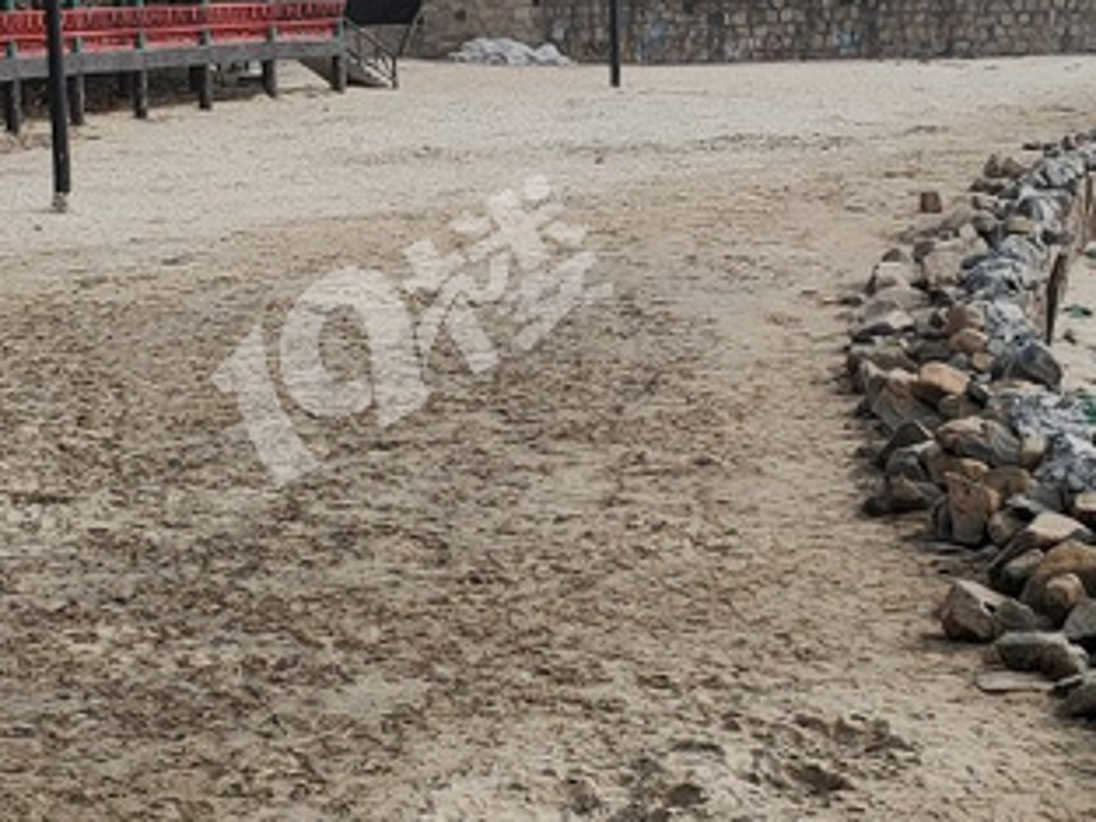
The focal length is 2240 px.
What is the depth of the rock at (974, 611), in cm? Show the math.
Edge pixels: (945, 590), (1019, 627)
Actual span ≈ 25.0 cm
Apparent span = sqrt((1019 - 945)^2 + (627 - 590)^2) = 83 px
Distance from the camera = focal length * actual span / apparent span = 2240 * 25.0 / 83 = 674.7 cm
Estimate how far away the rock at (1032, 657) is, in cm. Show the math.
Edge pixels: (994, 642), (1084, 667)
Actual span ≈ 27.0 cm
Apparent span = sqrt((1084 - 994)^2 + (667 - 642)^2) = 93 px
Distance from the camera = focal length * actual span / apparent span = 2240 * 27.0 / 93 = 650.3 cm
